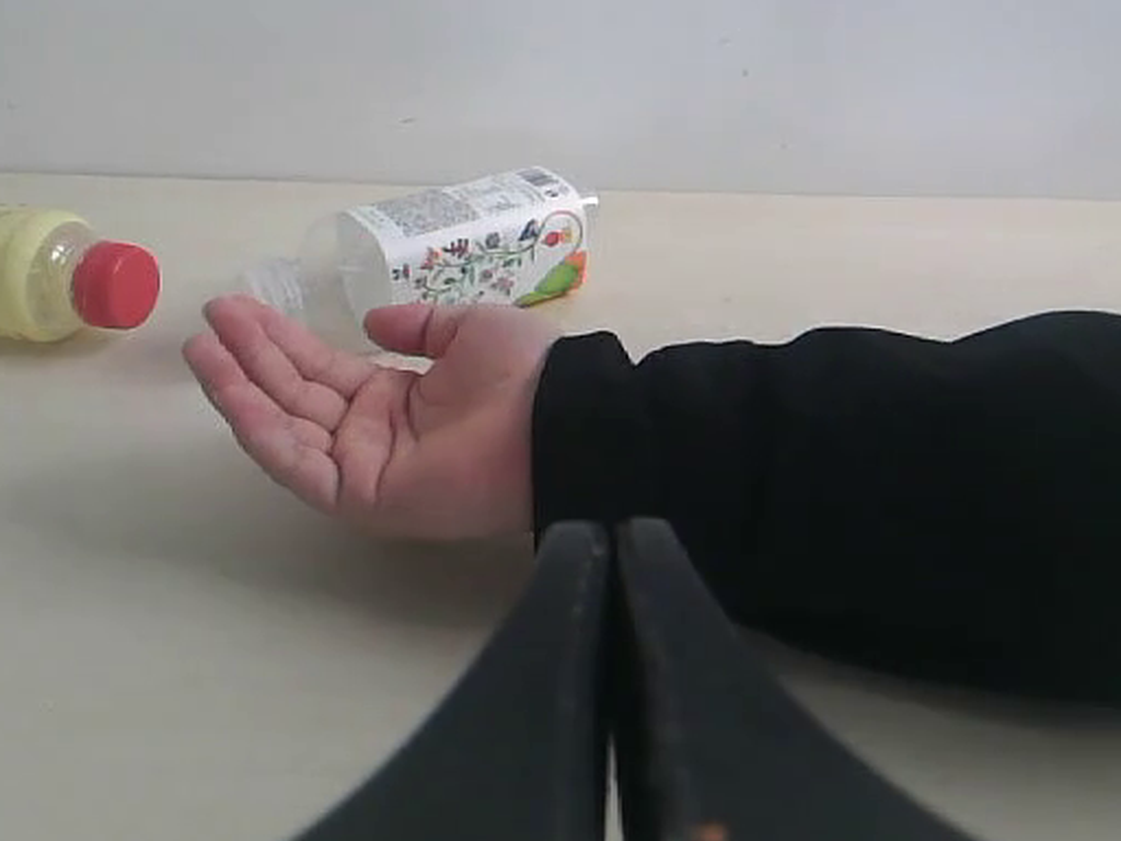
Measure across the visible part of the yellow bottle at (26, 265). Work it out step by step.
Real size ≈ 6.1 cm
Edge pixels: (16, 341), (34, 208)
Size in the image = √((34 - 16)² + (341 - 208)²) = 134 px
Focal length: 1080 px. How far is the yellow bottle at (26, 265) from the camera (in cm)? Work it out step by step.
Depth = focal length × real size / size in the image = 1080 × 6.1 / 134 = 49.2 cm
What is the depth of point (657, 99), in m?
0.667
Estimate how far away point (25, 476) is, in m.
0.435
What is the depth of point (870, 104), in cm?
66.3
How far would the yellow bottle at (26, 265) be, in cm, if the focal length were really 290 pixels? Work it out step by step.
Depth = focal length × real size / size in the image = 290 × 6.1 / 134 = 13.2 cm
